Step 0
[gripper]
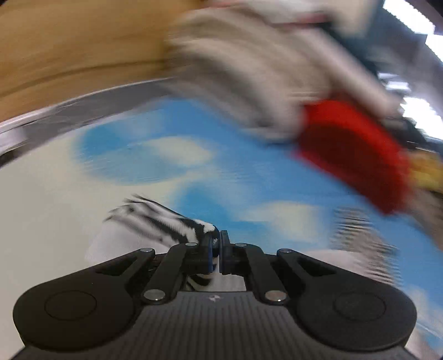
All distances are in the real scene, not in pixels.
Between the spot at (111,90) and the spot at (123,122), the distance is 24.9 cm.
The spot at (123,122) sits 50.7 cm from the camera.
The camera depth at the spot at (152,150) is 46.3 cm.
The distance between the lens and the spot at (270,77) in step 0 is 62.9 cm.
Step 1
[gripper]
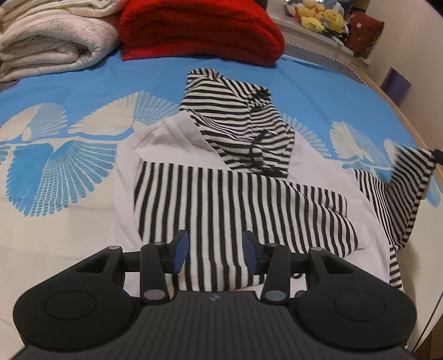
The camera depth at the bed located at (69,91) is 41.2 cm.
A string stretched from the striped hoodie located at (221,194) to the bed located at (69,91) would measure 50.0 cm.
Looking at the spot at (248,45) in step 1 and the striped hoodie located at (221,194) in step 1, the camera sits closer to the striped hoodie located at (221,194) in step 1.
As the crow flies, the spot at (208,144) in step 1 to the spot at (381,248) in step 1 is 40.8 cm.
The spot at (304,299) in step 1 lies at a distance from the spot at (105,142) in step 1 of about 38.2 cm.
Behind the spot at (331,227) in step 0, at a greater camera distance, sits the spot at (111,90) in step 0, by 14.5 cm.
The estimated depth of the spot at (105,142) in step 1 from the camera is 33.4 cm.
